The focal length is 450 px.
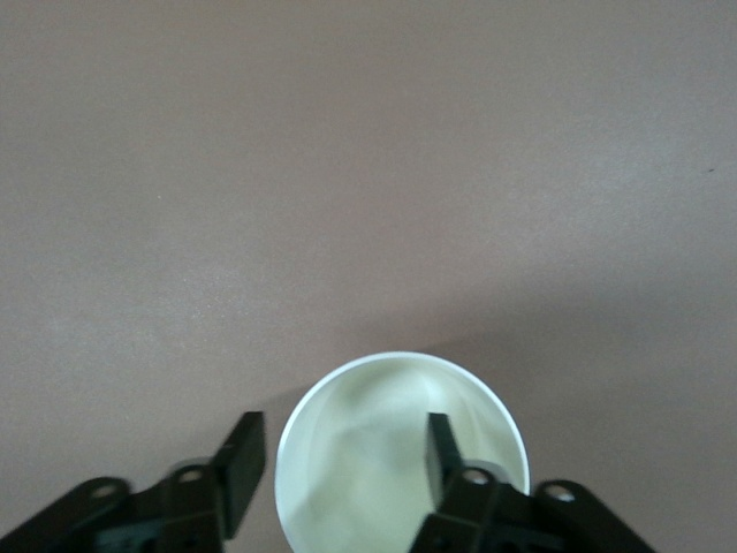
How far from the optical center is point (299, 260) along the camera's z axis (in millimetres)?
222

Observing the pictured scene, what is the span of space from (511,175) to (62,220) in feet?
0.75

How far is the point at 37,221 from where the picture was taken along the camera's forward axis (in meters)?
0.22

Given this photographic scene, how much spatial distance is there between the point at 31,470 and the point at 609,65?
35.4 centimetres

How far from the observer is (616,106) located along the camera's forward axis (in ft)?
0.76

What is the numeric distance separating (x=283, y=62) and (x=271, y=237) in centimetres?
9.3

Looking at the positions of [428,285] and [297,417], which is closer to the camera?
[297,417]

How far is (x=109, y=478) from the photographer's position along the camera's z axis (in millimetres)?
111

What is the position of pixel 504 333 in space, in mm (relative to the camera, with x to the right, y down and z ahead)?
(66, 26, 220)

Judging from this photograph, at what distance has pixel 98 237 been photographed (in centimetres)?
22.2

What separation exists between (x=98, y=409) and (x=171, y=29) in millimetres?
197

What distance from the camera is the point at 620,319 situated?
0.22 meters

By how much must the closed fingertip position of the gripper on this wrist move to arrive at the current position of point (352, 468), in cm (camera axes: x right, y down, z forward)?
(0.2, 1.9, 3.0)

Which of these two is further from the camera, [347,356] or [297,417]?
[347,356]

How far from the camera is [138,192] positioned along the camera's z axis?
22.4 cm

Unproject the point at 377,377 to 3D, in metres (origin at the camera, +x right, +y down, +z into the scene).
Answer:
(0.002, 0.044, 0.207)

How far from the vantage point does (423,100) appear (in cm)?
23.1

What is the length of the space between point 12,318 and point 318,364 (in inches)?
6.00

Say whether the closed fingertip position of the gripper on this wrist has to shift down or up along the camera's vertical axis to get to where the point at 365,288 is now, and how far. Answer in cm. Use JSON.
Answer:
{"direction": "up", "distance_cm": 5.9}

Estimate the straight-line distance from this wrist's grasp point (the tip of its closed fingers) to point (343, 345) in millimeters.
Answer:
63

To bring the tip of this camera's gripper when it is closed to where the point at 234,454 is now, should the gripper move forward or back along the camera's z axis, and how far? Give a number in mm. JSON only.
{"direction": "back", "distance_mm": 36}

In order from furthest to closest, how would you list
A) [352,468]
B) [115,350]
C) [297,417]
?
[115,350] > [352,468] > [297,417]

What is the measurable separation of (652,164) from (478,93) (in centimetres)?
9.7

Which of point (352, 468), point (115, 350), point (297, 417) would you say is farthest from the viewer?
point (115, 350)

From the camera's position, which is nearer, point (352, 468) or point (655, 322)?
point (352, 468)

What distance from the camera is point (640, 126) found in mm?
231

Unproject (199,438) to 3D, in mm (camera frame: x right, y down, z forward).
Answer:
(-83, 75, 213)
